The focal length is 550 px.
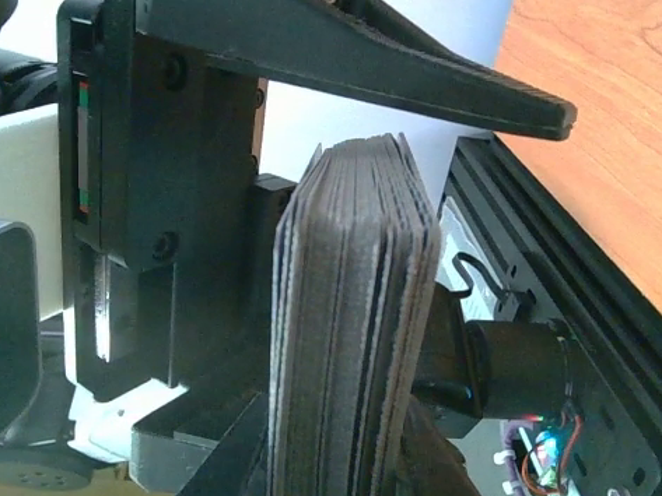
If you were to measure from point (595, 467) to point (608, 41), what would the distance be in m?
0.258

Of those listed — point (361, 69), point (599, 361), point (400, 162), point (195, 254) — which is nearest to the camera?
point (400, 162)

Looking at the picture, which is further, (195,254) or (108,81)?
(195,254)

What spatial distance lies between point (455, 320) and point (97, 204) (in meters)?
0.258

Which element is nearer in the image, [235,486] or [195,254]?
[235,486]

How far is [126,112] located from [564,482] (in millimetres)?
347

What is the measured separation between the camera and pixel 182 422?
13.0 cm

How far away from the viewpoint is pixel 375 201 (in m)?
0.057

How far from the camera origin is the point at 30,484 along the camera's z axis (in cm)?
38.0

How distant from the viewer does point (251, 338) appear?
0.530 ft

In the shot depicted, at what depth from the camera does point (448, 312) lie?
13.17 inches

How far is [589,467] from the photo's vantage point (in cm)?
32.1

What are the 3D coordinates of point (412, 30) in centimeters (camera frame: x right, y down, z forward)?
(1.9, -5.2, 12.7)

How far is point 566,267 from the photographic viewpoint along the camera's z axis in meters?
0.384

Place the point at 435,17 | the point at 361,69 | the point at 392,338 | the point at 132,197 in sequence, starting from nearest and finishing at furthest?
1. the point at 392,338
2. the point at 361,69
3. the point at 132,197
4. the point at 435,17

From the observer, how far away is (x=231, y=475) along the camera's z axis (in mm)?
63

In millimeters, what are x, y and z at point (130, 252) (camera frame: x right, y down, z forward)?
(-45, 1, 124)

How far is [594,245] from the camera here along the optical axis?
346mm

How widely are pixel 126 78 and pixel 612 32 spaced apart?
0.328 meters

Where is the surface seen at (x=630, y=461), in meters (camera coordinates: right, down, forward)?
(0.157, 0.112, 0.287)

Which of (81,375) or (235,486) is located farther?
(81,375)

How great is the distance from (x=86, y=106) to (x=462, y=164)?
0.503 m

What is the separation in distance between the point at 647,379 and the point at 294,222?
0.315 m
